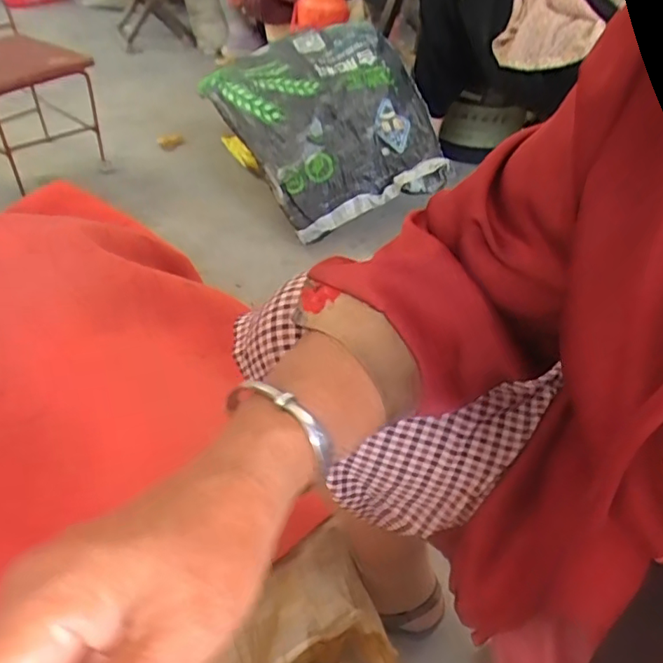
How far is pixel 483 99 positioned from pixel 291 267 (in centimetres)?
71.6

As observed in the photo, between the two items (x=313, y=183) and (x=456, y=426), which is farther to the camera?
(x=313, y=183)

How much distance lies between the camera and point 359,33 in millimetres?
1381

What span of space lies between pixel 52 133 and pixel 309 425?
1.448 m

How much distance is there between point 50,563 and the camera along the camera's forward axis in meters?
0.151

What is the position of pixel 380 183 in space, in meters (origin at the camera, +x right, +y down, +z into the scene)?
(0.107, -0.326, 1.226)

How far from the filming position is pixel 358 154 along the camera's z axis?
1213 millimetres

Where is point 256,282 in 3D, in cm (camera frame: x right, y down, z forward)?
(-15.7, -10.1, 115.8)

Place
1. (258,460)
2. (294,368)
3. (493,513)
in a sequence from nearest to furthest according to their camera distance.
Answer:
(258,460)
(294,368)
(493,513)

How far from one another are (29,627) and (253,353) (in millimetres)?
243

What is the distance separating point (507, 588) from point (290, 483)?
0.190 metres

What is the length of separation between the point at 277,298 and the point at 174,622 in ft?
0.778

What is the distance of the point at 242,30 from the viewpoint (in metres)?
2.405

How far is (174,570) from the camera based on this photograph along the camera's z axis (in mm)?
163

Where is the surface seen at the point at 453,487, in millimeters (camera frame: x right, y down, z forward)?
(82, 105, 373)

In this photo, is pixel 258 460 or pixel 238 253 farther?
pixel 238 253

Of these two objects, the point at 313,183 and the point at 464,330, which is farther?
the point at 313,183

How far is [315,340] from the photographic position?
0.269 metres

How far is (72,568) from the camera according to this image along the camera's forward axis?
0.151m

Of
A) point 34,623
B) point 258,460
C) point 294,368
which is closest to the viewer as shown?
point 34,623

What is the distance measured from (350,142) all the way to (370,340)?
3.415 ft

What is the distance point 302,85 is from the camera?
1305 millimetres

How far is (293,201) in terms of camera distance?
1235mm
